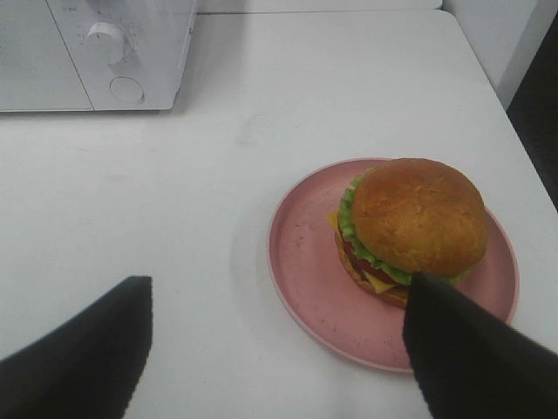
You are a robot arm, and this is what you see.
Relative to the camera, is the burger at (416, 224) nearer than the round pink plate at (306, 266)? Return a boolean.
True
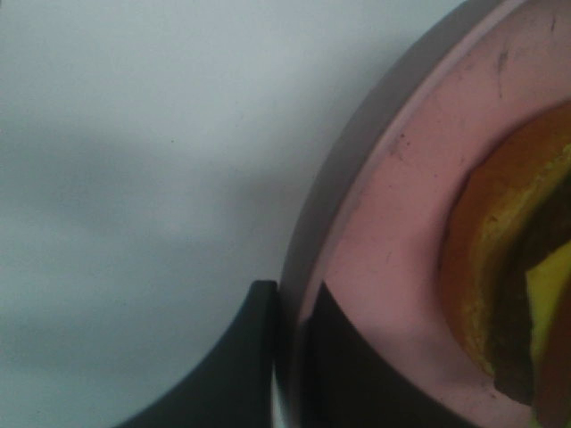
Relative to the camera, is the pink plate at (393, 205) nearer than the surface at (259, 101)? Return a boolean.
True
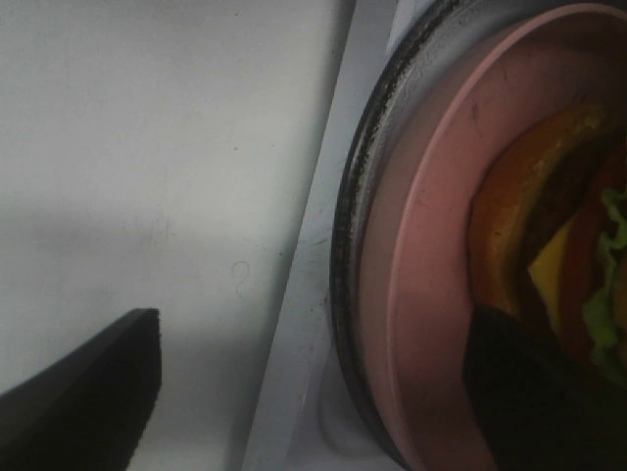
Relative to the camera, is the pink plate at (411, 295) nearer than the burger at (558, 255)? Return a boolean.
False
